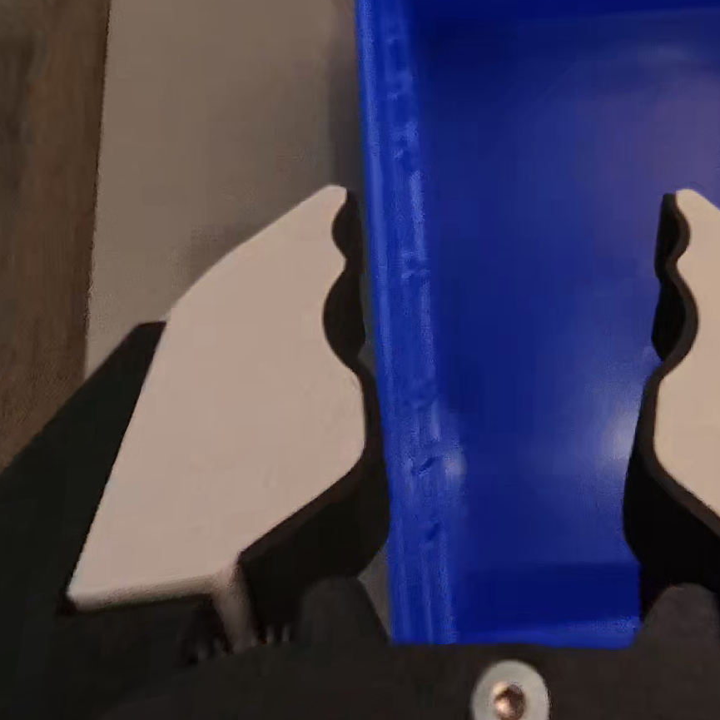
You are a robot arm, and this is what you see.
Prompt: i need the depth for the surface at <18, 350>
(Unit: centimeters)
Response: 119.1 centimeters

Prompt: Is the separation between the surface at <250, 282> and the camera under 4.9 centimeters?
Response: Nope

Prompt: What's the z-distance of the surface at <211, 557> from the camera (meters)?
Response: 0.072 meters

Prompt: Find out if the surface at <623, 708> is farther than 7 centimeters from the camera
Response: Nope

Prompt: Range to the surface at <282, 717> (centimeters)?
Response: 5.6 centimeters

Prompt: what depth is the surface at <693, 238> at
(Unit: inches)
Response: 3.9 inches

